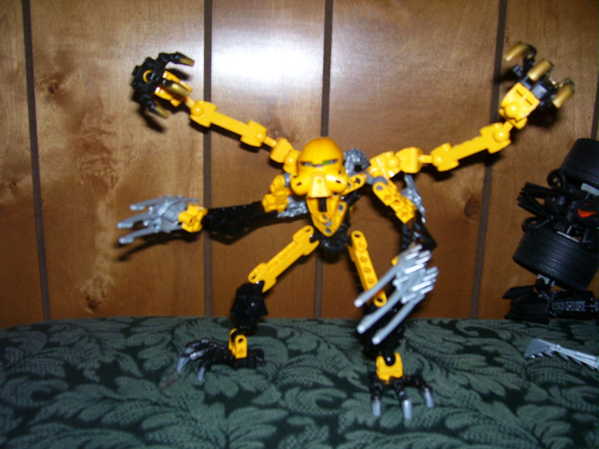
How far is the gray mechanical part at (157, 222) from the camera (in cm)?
38.7
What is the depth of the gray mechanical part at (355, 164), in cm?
40.3
